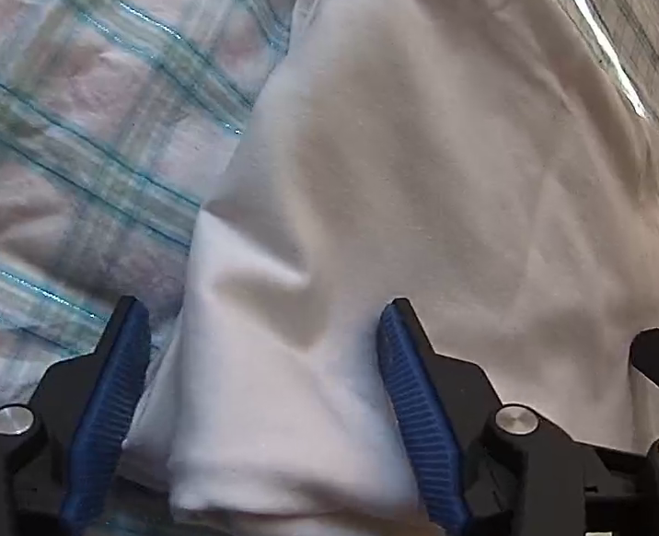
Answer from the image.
The folded pants at (x=441, y=157) lies at roughly 13.5 centimeters from the camera.
Looking through the camera, pixel (x=383, y=14) is about 12.4 centimeters away.
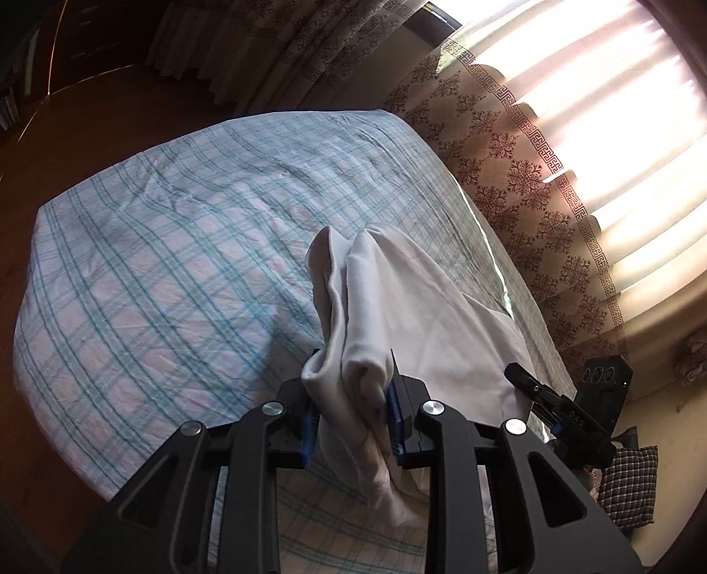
Pixel (x=197, y=303) lies at roughly 16.9 centimeters from the camera.
Looking through the camera, pixel (x=165, y=309) is about 15.2 centimeters away.
